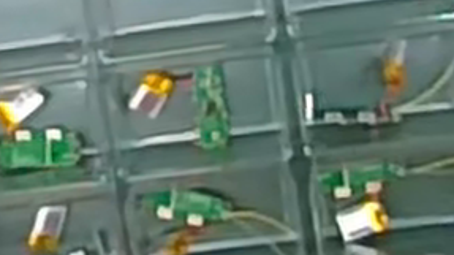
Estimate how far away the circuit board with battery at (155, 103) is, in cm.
39.3
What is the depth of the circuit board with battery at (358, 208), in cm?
39.8
